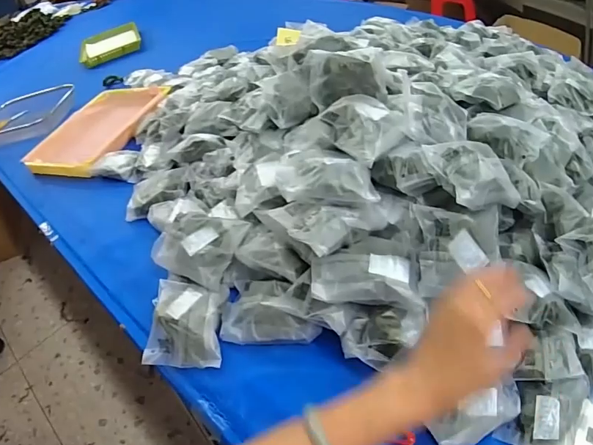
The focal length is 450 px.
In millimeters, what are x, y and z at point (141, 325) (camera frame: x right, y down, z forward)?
(-225, 151, 618)

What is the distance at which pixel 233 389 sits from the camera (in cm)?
52.2

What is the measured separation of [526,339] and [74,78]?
167.7cm

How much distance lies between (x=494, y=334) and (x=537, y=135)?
1.017 feet

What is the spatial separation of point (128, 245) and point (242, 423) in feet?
1.369

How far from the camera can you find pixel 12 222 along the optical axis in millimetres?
1923

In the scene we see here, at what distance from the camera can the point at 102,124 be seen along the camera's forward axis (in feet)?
3.521

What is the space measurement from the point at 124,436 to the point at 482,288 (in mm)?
1261

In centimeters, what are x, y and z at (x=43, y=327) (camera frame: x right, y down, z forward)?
(-102.6, 42.0, 159.7)

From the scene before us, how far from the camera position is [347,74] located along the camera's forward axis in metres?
0.632

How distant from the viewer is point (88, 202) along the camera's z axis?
0.903 m

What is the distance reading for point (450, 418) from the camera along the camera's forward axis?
43.2cm

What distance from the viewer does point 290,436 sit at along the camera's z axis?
33.6 centimetres

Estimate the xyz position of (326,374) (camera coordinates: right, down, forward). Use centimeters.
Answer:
(4.3, 17.9, 52.6)

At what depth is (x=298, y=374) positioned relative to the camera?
0.529 m

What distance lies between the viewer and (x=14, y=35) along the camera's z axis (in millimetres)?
2418
